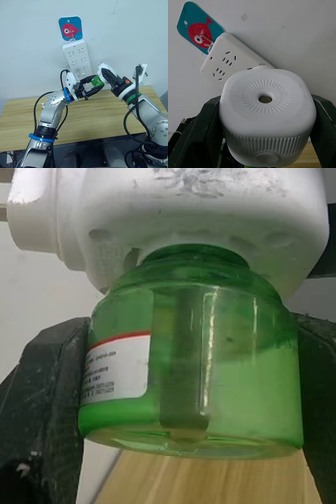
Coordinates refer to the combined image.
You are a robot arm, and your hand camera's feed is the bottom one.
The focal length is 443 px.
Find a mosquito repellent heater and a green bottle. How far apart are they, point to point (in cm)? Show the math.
Mosquito repellent heater: at (184, 177), depth: about 7.3 cm
Green bottle: at (189, 367), depth: about 6.9 cm
Difference in the image plane: about 3.1 cm
Depth difference = 7.3 - 6.9 = 0.4 cm
Distance = sqrt(difference in the image plane^2 + depth difference^2) = sqrt(3.1^2 + 0.4^2) = 3.1 cm
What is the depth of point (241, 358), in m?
0.071
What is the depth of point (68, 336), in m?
0.080
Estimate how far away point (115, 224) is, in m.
0.079
